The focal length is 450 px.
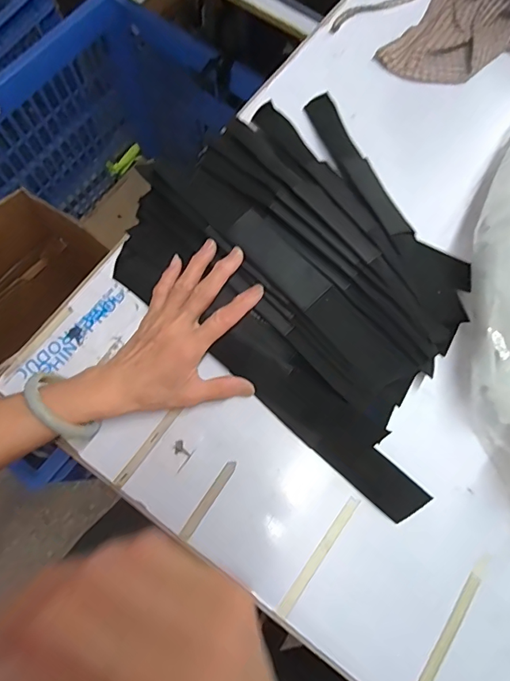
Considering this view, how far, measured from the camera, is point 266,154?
0.470m

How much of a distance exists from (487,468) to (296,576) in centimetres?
19.5

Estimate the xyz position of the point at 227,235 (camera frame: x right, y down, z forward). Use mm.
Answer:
(-25, -95, 404)

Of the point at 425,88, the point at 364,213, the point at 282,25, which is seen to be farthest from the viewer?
the point at 282,25

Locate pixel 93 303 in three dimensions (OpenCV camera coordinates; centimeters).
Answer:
(-16.2, -3.7, 45.0)

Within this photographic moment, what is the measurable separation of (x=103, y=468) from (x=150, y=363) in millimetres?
106

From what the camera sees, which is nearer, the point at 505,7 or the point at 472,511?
the point at 472,511

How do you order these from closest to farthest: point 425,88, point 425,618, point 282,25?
point 425,618 < point 425,88 < point 282,25

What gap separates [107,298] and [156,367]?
0.367 feet

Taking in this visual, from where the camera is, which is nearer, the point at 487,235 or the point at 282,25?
the point at 487,235

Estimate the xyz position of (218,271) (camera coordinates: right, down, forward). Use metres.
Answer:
(-0.033, -0.061, 0.400)

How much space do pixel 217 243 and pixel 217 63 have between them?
26.50 inches

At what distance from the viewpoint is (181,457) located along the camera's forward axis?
0.406 m

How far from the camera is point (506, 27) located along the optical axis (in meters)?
0.536

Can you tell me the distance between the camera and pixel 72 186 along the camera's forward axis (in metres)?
1.303

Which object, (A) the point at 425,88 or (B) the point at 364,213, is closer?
(B) the point at 364,213

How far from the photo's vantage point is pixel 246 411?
416 mm

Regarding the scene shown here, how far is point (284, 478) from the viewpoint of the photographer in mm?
404

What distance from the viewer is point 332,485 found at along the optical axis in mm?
401

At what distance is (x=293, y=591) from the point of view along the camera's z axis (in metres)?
0.377

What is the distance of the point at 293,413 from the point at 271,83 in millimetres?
393

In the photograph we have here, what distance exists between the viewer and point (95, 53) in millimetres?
1013

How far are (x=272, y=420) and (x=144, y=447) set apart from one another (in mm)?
119
